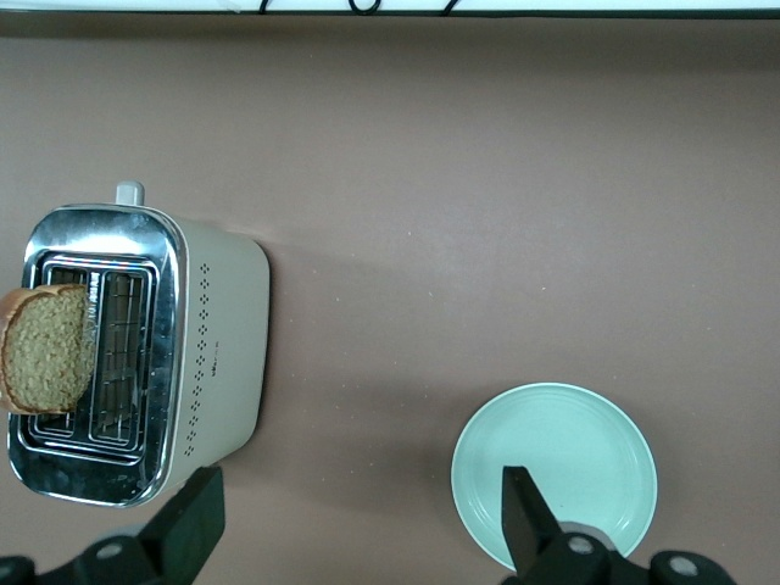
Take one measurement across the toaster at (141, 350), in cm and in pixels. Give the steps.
Actual size ≈ 24.1 cm
Edge pixels: (127, 506), (154, 208)
Apparent size = √((154 − 127)² + (506 − 208)²) = 299 px
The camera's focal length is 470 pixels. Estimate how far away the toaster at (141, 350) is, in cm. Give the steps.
Depth = focal length × actual size / apparent size = 470 × 24.1 / 299 = 37.9 cm
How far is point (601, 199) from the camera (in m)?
0.490
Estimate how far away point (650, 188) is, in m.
0.482
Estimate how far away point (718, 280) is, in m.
0.469
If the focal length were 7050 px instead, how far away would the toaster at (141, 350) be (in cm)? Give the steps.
Depth = focal length × actual size / apparent size = 7050 × 24.1 / 299 = 568.2 cm
